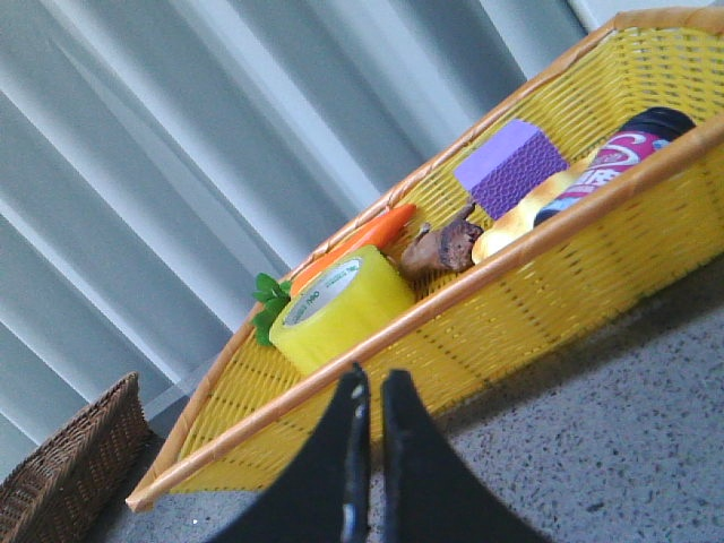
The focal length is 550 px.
The dark can at column 618, row 154 — depth in inches?
10.5 inches
closest to cam between pixel column 568, row 83 and the purple block at column 511, row 165?
the purple block at column 511, row 165
If I drew a straight line from the purple block at column 511, row 165 to the dark can at column 618, row 154, how long would it be in inches?
3.7 inches
I'd like the distance from the camera to the orange carrot at column 362, row 240. I need it in inches.
19.4 inches
Please give distance of the orange carrot at column 362, row 240 from pixel column 674, row 169. I need it in inches.
12.7 inches
How long would a straight line from pixel column 368, row 22 to pixel column 568, row 83 be in inches?
11.1 inches
Is pixel column 267, row 352 in excess of 40 inches from the lens?
no
